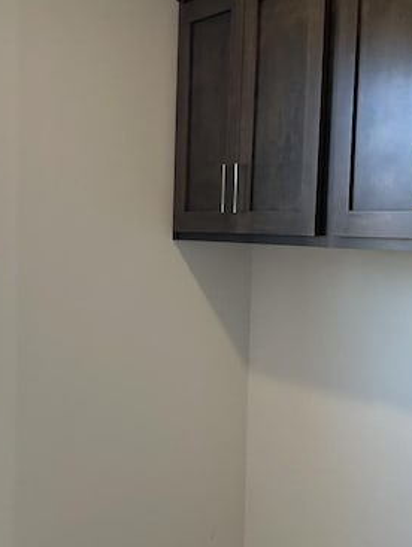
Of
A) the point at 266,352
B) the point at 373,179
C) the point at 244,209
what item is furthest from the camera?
the point at 266,352

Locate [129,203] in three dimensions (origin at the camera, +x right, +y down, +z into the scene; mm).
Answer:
(-248, -225, 2960)

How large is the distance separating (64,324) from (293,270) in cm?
77

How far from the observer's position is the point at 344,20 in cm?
235

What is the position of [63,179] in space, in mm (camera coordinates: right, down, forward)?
(-440, -290, 2827)

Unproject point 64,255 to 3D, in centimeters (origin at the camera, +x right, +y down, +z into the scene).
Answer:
(-44, -6, 285)

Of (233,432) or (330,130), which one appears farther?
(233,432)

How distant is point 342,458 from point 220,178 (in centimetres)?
93

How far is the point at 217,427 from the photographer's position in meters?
3.19

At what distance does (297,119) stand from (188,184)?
0.55m

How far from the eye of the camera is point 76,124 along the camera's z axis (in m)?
2.84

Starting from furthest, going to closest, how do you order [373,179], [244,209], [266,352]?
[266,352] → [244,209] → [373,179]

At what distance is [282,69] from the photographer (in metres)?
2.56

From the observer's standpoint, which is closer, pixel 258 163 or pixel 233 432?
pixel 258 163

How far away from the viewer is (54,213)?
2.82 meters

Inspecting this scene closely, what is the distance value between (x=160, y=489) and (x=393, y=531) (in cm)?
78

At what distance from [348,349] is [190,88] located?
0.95 m

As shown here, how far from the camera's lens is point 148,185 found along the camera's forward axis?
118 inches

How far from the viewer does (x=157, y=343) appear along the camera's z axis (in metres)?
3.04

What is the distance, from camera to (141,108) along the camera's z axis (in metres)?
2.96

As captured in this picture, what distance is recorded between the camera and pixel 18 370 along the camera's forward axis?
9.12 feet

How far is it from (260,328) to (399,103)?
1.18 meters

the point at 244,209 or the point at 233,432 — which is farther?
the point at 233,432
